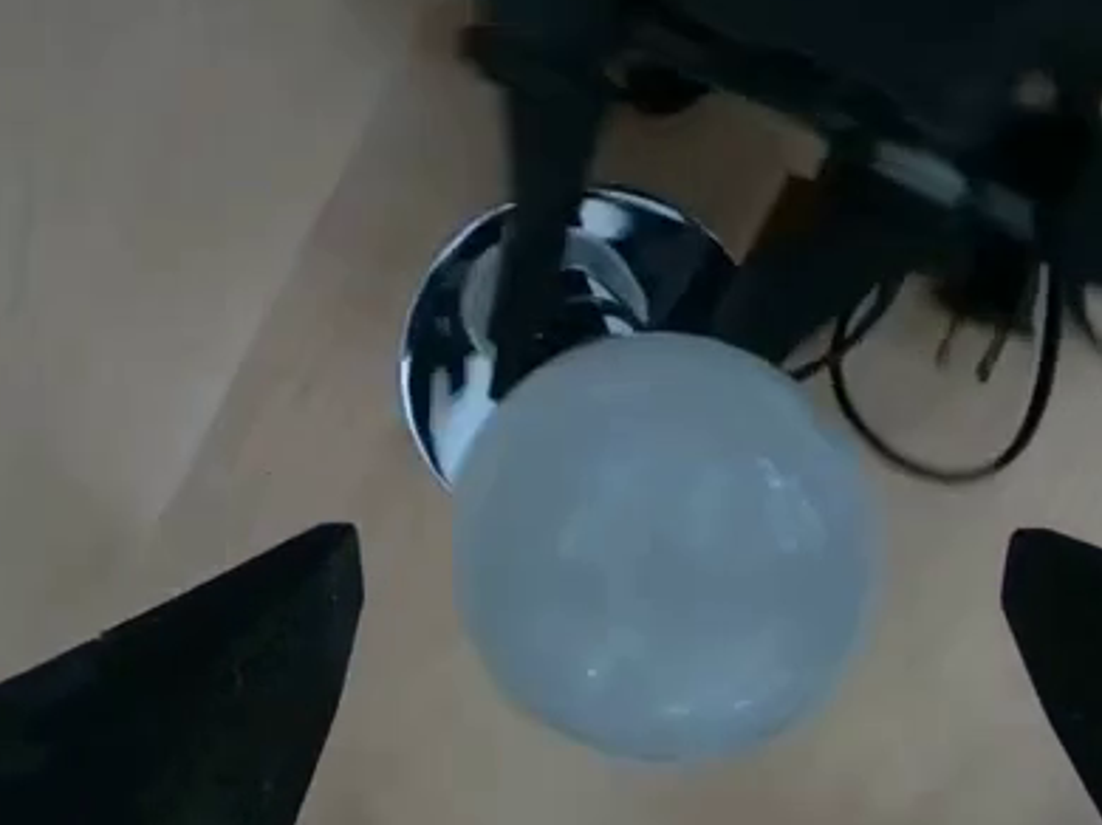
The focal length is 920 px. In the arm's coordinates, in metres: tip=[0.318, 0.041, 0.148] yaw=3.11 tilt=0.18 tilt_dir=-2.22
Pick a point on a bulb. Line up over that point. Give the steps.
Bulb: pixel (665, 498)
Spot straight below the gripper: (573, 344)
Gap right in the picture ≈ 0.002 m
Gap up in the picture ≈ -0.002 m
Picture right, in the arm's axes = (cos(yaw), sin(yaw)) = (cos(3.11), sin(3.11)) = (-1.000, 0.032)
Picture up, in the arm's axes = (-sin(yaw), cos(yaw)) = (-0.032, -1.000)
Move = gap right * picture right + gap up * picture up = 0.002 * (-1.000, 0.032) + (-0.002) * (-0.032, -1.000) = (-0.002, 0.002) m
Target = tip + move = (0.318, 0.041) + (-0.002, 0.002) = (0.316, 0.043) m
Distance to move = sqrt((-0.002)^2 + 0.002^2) = 0.003 m
Lined up already (within 0.02 m)? 0.003 < 0.02, so yes
